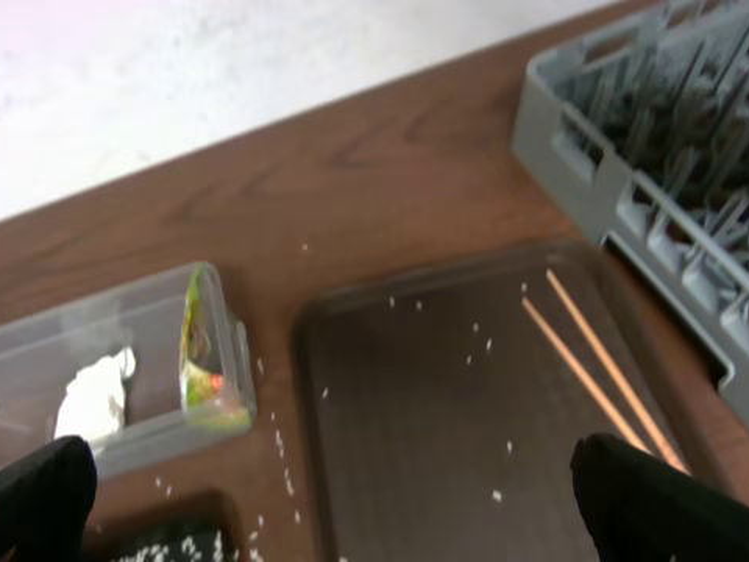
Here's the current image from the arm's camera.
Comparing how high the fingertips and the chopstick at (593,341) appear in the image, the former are lower.
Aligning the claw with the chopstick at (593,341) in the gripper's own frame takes 220 mm right and 164 mm down.
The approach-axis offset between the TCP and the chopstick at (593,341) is 295 mm.
